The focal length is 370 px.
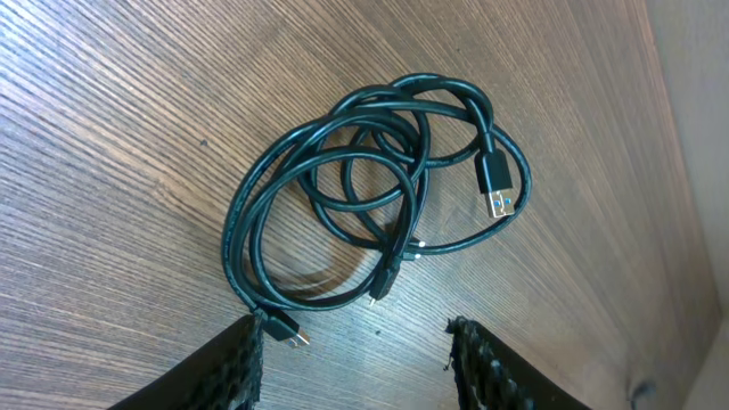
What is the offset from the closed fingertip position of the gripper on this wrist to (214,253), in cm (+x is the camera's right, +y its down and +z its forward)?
(-7.3, -1.1, 8.5)

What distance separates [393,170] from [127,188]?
4.54 inches

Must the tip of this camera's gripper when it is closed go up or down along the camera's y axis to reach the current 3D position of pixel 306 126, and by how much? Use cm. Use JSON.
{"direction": "up", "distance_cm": 6.6}

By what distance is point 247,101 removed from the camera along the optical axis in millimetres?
174

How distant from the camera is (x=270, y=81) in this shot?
17.7 centimetres

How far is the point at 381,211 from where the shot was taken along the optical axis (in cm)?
23.0

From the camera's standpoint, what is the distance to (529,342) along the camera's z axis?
1.209 ft

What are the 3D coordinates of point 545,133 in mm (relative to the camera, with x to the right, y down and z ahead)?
(150, -60, 307)

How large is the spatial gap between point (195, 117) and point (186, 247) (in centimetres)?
6.0

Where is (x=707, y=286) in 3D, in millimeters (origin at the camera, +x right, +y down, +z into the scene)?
(643, 151, 686)

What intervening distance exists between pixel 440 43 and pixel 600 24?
0.19 meters

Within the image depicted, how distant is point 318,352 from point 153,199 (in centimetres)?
13.1

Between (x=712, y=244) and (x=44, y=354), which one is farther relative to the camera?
(x=712, y=244)

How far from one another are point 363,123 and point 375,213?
2.96 inches

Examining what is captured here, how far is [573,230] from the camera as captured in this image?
367mm

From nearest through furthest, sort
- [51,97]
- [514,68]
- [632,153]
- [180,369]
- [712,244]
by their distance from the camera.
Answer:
[180,369] → [51,97] → [514,68] → [632,153] → [712,244]

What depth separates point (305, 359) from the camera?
0.733 feet

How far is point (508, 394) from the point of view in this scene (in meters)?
0.07

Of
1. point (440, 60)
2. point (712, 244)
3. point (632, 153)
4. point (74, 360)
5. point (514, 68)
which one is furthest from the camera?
point (712, 244)

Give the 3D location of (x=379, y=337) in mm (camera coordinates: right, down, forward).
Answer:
(10, 90, 254)

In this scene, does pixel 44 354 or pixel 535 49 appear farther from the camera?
pixel 535 49

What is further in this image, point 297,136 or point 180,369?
point 297,136

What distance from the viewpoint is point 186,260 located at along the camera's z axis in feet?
0.57

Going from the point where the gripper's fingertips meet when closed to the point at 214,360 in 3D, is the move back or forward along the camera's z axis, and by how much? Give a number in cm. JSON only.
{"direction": "back", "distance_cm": 2.7}

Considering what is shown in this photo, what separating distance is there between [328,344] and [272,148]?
137 millimetres

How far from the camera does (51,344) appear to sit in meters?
0.15

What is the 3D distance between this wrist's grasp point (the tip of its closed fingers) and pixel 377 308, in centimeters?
15.5
